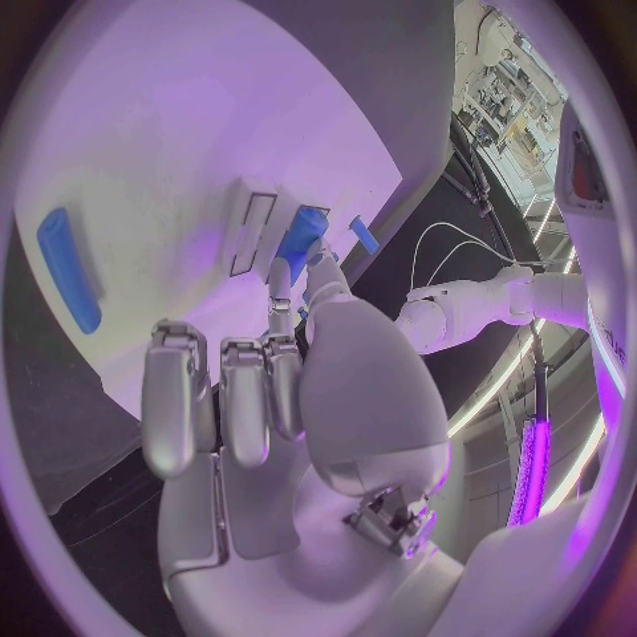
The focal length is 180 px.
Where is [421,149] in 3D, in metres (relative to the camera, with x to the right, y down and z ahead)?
(0.182, -0.225, 0.214)

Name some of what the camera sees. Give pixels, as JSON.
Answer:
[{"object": "board", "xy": [159, 133]}]

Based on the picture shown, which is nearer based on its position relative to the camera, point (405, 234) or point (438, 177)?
point (438, 177)

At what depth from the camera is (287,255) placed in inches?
5.12

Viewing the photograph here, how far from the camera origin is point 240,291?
6.62 inches

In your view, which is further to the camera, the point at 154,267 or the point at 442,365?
the point at 442,365

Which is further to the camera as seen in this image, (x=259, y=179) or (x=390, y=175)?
(x=390, y=175)

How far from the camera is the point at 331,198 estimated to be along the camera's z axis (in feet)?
0.525

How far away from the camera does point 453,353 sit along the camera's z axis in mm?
782

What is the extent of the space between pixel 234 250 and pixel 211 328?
9.9 cm

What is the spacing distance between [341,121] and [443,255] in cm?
67.7

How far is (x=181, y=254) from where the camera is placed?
8.7 cm

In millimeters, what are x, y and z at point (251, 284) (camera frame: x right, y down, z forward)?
(-61, -27, 175)

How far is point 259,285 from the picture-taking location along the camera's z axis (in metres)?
0.189

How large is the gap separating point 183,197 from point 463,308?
43.1cm

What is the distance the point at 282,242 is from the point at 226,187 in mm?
54

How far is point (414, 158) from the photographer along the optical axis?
0.742 feet

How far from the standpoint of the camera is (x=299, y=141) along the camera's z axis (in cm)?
8.9
